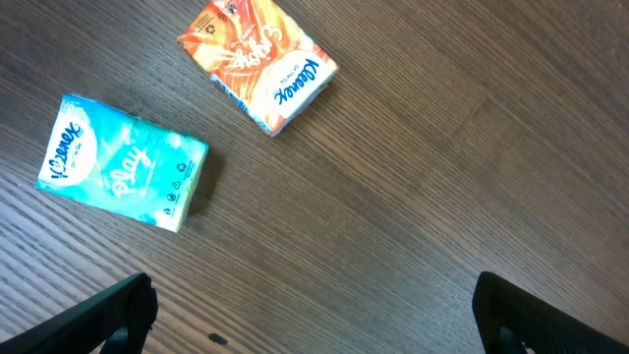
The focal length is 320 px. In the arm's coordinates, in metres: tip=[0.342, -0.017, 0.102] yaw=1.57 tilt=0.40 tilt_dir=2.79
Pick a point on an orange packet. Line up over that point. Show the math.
Orange packet: pixel (271, 69)
Going straight down, the gripper lands at: (287, 216)
Offset right in the picture ≈ -0.011 m
Offset up in the picture ≈ 0.085 m
Picture right, in the arm's axes = (cos(yaw), sin(yaw)) = (cos(1.57), sin(1.57)) = (0.001, 1.000)
Picture up, in the arm's axes = (-sin(yaw), cos(yaw)) = (-1.000, 0.001)
Move = offset right * picture right + offset up * picture up = -0.011 * (0.001, 1.000) + 0.085 * (-1.000, 0.001) = (-0.085, -0.011) m
Target = tip + move = (0.342, -0.017) + (-0.085, -0.011) = (0.257, -0.028) m
Length of the move = sqrt((-0.085)^2 + (-0.011)^2) = 0.086 m
Lined up before moving (within 0.02 m)? 0.086 >= 0.02, so no
